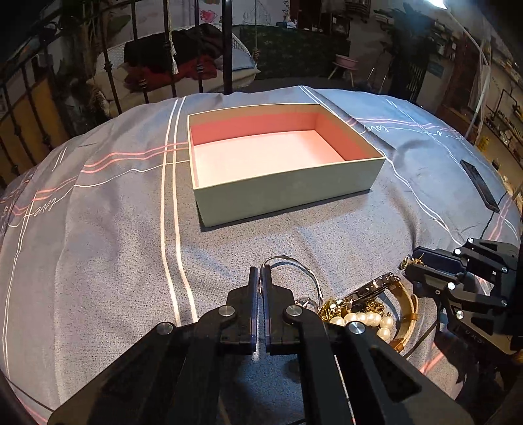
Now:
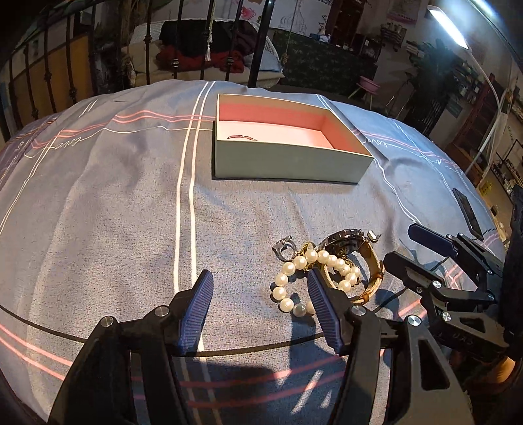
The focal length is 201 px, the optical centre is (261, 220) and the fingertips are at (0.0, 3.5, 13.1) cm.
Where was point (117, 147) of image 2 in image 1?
[90, 208]
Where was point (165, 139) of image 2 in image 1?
[139, 186]
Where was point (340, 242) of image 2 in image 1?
[371, 294]
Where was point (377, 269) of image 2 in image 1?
[409, 310]
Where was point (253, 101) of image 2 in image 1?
[231, 114]
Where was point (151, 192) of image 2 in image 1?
[136, 265]
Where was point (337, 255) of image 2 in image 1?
[369, 309]
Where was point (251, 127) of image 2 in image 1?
[235, 145]
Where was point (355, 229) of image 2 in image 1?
[386, 276]
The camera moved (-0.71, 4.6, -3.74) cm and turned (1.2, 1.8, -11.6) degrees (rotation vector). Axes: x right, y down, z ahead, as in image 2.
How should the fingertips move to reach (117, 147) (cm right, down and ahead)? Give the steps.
Match in image 1: (90, 208)
Lens distortion: too large to triangulate
Estimated depth ≈ 20.3 cm
Right of the camera ≈ -18.9 cm
Down from the camera ≈ -9.6 cm
From the fingertips = (right, down, depth) − fingertips = (-18.9, -9.6, 20.3) − (0.0, 3.5, 13.1) = (-18.9, -13.1, 7.2) cm
Between the fingers? no
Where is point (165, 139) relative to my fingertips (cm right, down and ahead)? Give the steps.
Match in image 1: (139, 186)
Lens distortion: too large to triangulate
Estimated depth ≈ 23.1 cm
Right of the camera ≈ -12.8 cm
Down from the camera ≈ -10.8 cm
From the fingertips = (right, down, depth) − fingertips = (-12.8, -10.8, 23.1) − (0.0, 3.5, 13.1) = (-12.8, -14.3, 10.0) cm
Between the fingers? no
